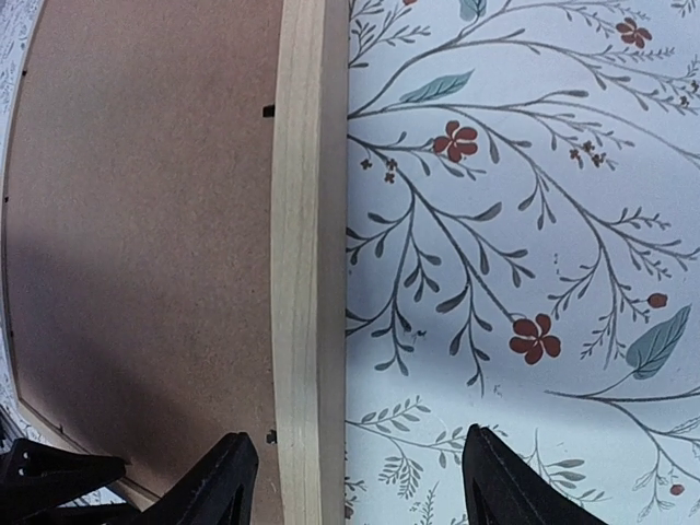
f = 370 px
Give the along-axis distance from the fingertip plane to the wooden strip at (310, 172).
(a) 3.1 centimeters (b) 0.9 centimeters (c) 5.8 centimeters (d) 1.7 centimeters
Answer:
c
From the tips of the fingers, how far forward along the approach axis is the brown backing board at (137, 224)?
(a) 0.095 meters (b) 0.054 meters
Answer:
a
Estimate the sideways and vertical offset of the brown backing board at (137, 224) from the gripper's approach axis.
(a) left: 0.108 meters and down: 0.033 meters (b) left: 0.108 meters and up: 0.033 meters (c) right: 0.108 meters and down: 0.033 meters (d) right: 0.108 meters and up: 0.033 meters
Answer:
b
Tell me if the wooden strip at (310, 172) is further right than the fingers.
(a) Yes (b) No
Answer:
b
